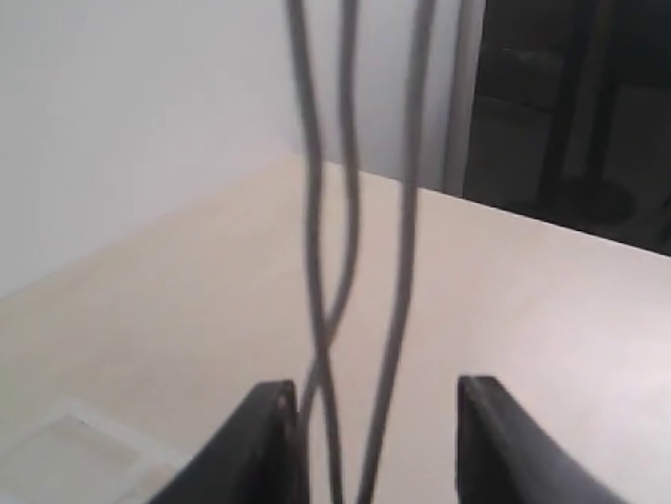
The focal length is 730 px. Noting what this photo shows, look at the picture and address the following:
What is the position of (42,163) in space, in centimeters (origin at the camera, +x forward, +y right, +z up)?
(66.2, -26.0, 7.8)

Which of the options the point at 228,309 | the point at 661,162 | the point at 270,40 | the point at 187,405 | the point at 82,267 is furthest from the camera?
the point at 661,162

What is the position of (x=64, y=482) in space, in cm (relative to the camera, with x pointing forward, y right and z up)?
(49.3, -17.7, -15.0)

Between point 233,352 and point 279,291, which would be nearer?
point 233,352

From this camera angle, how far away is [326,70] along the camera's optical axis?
0.98m

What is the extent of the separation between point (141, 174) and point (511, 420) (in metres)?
0.71

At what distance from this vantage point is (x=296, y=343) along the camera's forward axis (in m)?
0.63

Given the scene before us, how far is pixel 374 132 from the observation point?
1133 mm

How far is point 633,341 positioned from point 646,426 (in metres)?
0.11

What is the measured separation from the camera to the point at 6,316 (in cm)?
65.4

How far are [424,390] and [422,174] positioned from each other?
79.0cm

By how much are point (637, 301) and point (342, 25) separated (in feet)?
1.75

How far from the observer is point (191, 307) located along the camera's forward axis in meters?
0.67

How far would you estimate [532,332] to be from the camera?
0.65m

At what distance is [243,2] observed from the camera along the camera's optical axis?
2.674ft

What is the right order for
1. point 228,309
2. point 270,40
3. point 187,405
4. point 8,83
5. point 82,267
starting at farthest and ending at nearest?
point 270,40
point 82,267
point 228,309
point 8,83
point 187,405

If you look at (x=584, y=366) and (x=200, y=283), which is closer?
(x=584, y=366)

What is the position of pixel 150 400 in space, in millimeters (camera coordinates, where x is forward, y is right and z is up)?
(562, -139, -112)

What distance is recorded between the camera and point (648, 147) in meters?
2.44

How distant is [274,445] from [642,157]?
8.506ft

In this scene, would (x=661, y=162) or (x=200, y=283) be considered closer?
(x=200, y=283)

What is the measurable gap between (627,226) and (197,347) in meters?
1.88

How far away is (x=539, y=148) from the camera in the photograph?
101.81 inches
